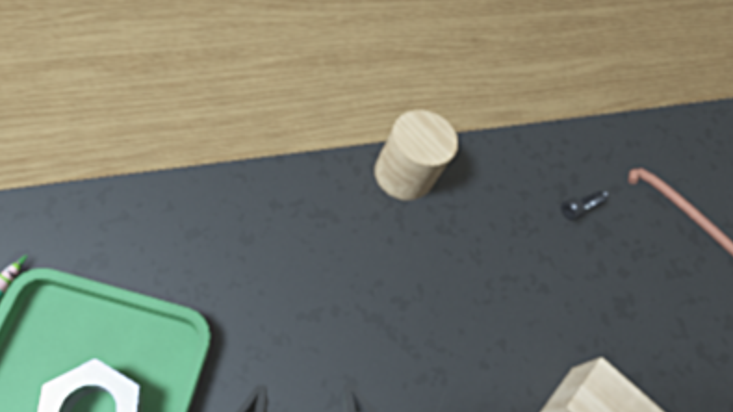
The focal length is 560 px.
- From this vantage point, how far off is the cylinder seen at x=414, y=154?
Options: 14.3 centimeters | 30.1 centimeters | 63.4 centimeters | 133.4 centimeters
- 30.1 centimeters
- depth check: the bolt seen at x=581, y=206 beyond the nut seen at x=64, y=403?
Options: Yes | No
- Yes
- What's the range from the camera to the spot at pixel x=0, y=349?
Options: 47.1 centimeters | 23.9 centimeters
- 23.9 centimeters
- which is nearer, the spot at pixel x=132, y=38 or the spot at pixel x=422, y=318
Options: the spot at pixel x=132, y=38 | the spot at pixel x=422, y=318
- the spot at pixel x=422, y=318
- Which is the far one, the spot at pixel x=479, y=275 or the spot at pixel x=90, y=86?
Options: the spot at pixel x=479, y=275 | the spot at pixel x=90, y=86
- the spot at pixel x=90, y=86
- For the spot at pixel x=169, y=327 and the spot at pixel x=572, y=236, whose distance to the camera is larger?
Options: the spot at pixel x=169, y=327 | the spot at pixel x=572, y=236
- the spot at pixel x=572, y=236
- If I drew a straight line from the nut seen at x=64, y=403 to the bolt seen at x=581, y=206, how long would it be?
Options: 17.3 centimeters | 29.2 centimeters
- 29.2 centimeters
